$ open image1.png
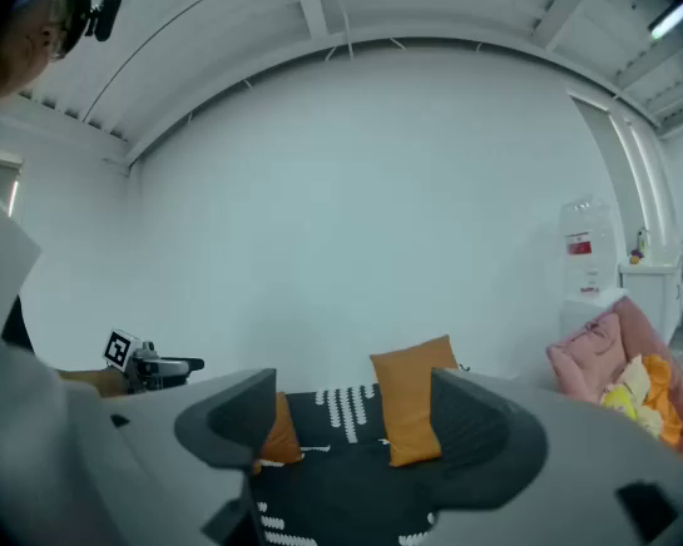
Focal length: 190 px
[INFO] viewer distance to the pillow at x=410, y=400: 66 centimeters
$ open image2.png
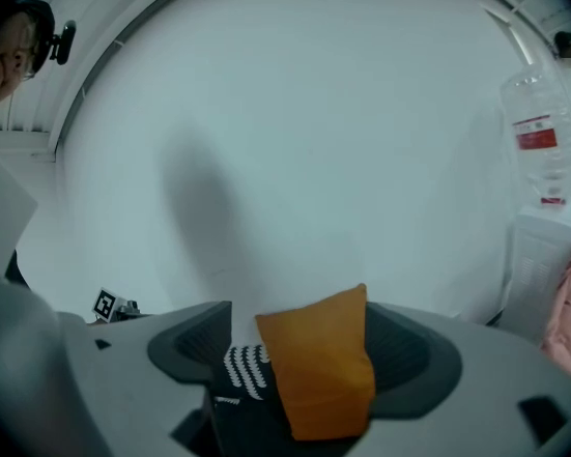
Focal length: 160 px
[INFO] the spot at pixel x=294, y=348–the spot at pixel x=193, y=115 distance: 82 centimeters
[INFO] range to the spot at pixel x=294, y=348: 40 centimeters
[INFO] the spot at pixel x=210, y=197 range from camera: 47 centimeters
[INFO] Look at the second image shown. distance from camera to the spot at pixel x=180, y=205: 50 centimeters
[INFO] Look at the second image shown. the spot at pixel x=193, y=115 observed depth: 43 centimeters
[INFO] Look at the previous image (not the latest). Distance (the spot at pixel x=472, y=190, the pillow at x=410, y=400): 102 centimeters
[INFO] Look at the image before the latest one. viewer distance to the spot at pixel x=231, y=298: 99 centimeters
